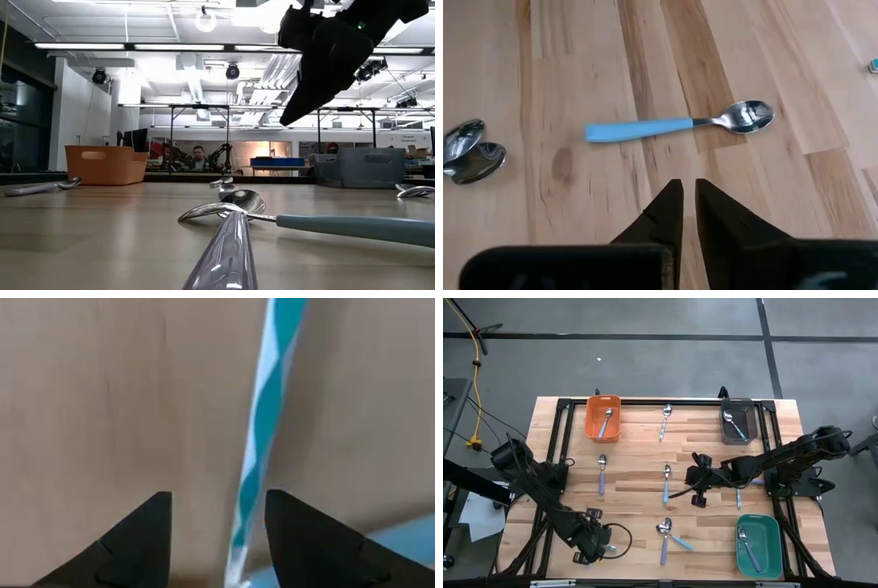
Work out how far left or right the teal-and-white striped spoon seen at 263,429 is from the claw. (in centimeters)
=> right by 1.1
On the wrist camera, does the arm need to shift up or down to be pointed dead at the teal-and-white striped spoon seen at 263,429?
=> up
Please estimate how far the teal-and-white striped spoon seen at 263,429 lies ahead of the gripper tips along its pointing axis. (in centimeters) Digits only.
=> 0.9
